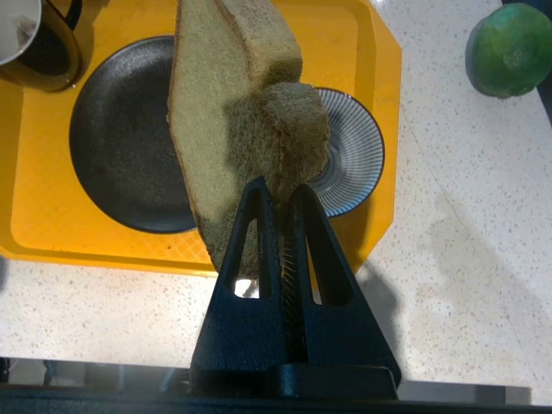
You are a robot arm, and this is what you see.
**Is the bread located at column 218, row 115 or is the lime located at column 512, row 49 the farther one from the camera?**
I think the lime.

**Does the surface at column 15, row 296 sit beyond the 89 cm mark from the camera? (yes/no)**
no

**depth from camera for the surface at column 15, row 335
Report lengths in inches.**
Close to 14.6 in.

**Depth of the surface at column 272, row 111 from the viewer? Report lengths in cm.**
Maybe 11.7 cm.

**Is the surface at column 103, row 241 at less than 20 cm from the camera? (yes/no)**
no

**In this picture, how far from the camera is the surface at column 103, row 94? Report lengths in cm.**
It's 37.2 cm away.

